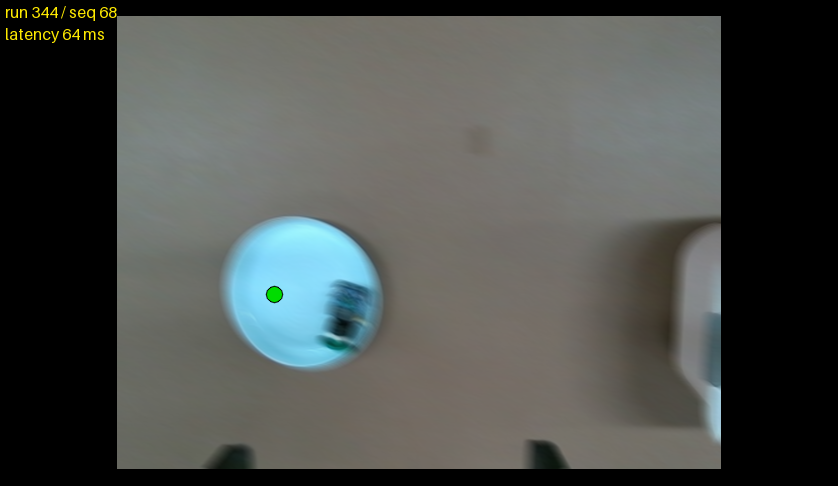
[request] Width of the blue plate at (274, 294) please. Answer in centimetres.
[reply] 18.6 centimetres wide.
